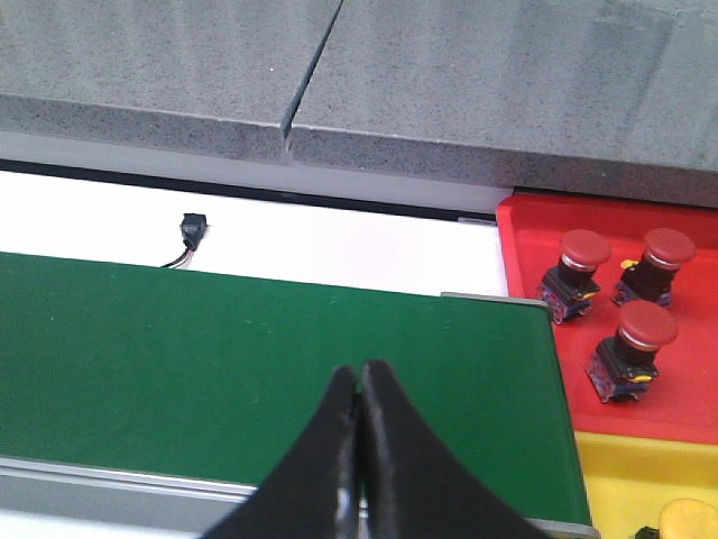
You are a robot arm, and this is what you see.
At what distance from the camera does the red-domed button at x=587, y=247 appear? 0.426m.
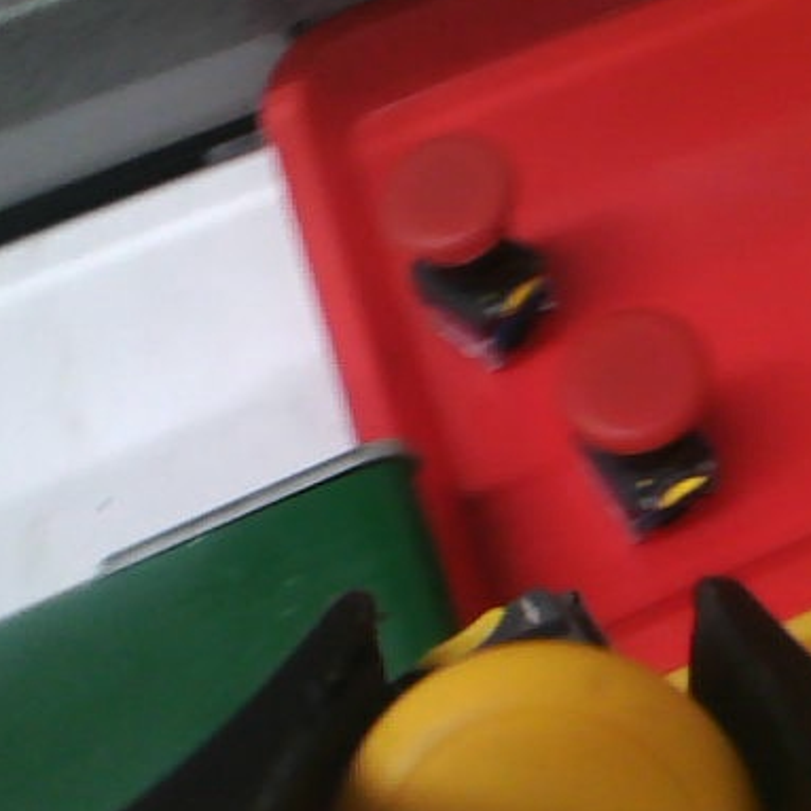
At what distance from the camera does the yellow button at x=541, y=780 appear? 0.080m.
